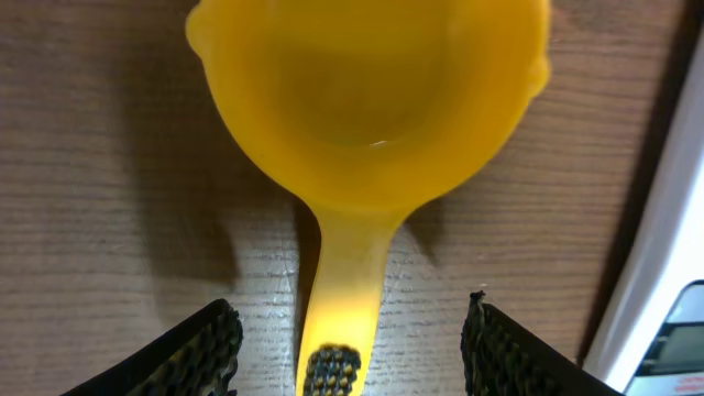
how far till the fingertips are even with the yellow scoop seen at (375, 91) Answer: roughly 3.0 centimeters
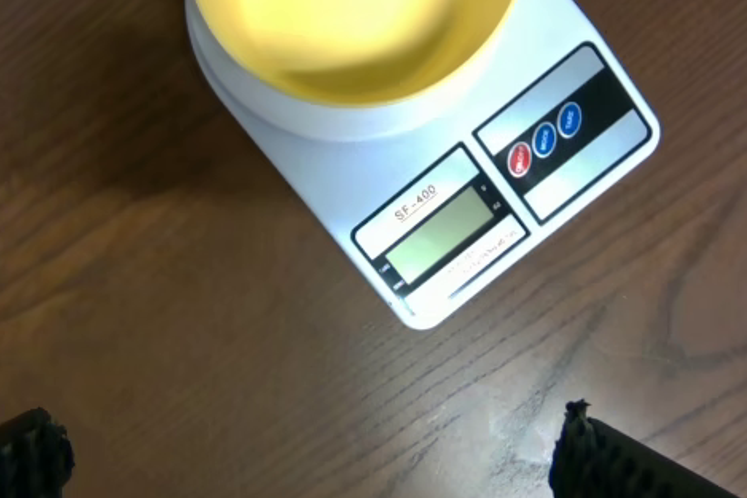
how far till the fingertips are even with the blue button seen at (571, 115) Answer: roughly 17.3 centimeters
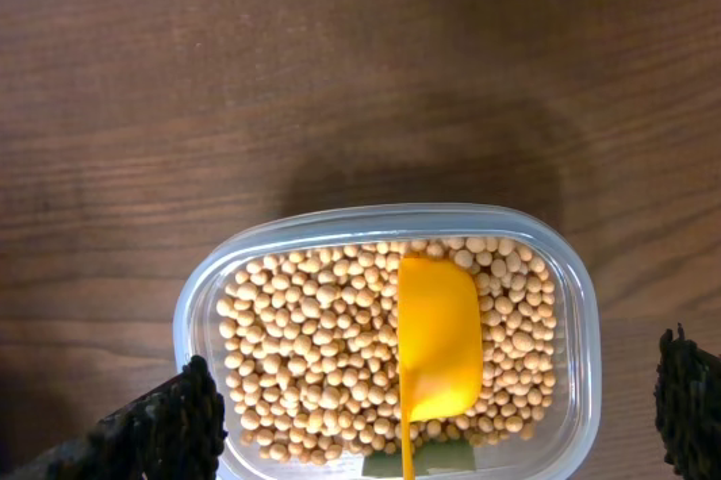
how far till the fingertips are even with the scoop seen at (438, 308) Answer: roughly 6.8 centimeters
